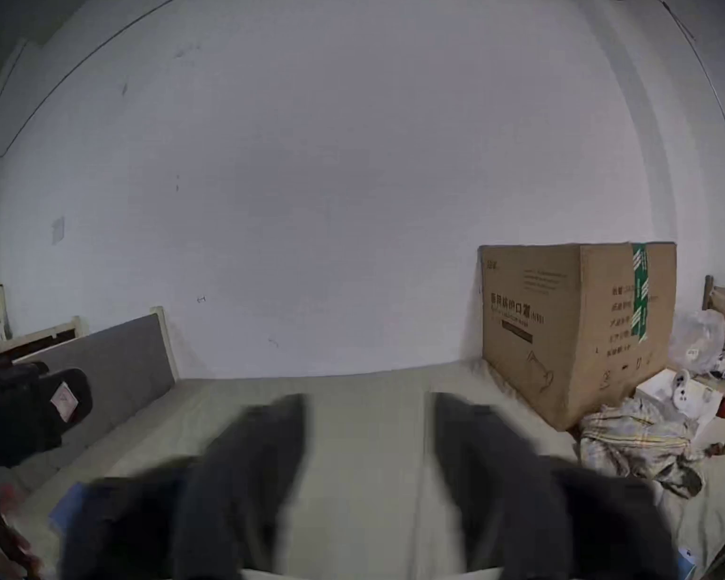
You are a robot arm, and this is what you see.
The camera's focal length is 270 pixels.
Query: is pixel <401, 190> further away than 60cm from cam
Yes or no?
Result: Yes.
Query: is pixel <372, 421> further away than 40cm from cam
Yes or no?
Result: Yes.
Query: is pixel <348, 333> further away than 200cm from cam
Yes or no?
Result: No.
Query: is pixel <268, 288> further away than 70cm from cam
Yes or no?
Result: Yes.
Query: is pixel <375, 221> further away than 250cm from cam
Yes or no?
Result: No.
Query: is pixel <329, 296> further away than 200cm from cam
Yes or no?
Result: No.
